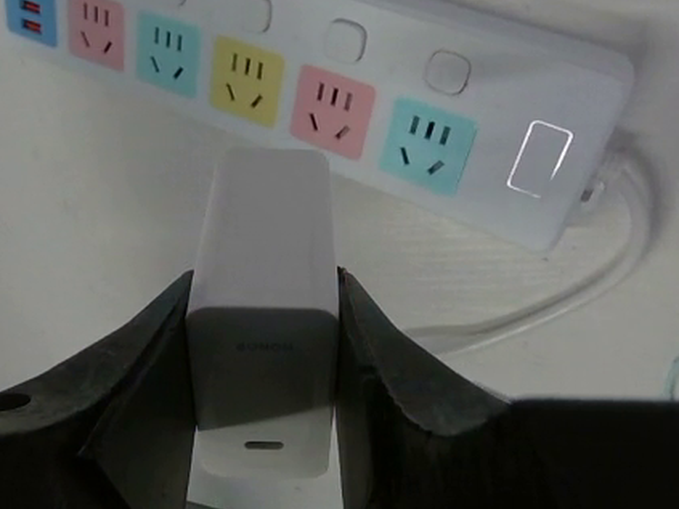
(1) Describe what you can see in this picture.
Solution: Dark gripper fingers are holding a white, rounded rectangular device above a pale surface, next to a white power strip with colourful sockets and a white cord.
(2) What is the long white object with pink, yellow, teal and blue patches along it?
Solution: A power strip
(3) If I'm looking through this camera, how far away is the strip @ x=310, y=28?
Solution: About 24.4 cm.
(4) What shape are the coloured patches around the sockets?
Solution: They are roughly square with rounded corners.
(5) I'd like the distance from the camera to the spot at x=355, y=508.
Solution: About 9.9 cm.
